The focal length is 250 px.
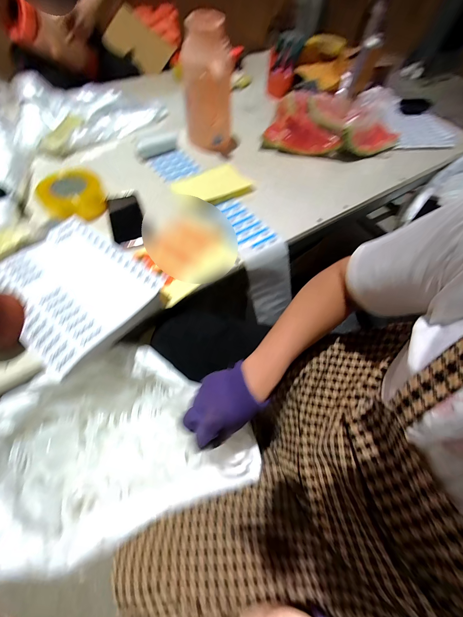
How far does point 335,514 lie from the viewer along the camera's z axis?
323mm

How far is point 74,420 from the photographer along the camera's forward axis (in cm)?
45.4

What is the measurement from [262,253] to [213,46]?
0.473 metres

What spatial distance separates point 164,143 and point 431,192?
0.848 metres

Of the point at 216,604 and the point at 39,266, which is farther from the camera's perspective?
the point at 39,266

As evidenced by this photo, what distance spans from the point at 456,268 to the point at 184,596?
0.462 m

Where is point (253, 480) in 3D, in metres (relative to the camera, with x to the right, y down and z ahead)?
(0.035, 0.274, 0.393)

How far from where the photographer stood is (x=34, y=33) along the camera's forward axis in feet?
2.643

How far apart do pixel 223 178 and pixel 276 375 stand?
0.612 metres

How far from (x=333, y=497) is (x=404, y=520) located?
0.331 ft

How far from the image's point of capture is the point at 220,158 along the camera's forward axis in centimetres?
71.7

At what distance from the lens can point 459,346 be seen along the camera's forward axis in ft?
0.616

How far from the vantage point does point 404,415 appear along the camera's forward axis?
221 mm

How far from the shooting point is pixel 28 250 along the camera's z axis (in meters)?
0.462

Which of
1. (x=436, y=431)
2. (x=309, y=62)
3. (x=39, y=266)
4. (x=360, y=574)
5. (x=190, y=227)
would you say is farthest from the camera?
(x=309, y=62)

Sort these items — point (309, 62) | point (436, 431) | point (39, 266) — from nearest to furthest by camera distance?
point (436, 431) < point (39, 266) < point (309, 62)

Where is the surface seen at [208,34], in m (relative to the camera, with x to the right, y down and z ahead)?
(-0.050, -0.599, 0.539)

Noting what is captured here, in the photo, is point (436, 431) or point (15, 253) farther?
point (15, 253)

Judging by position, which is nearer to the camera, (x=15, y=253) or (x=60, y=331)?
(x=60, y=331)

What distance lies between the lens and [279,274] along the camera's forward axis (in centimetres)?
57.6

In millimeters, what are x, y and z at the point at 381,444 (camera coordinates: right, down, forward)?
(168, 154, 278)

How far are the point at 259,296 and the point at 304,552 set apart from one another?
0.445 metres

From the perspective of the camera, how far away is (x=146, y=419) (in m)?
0.479
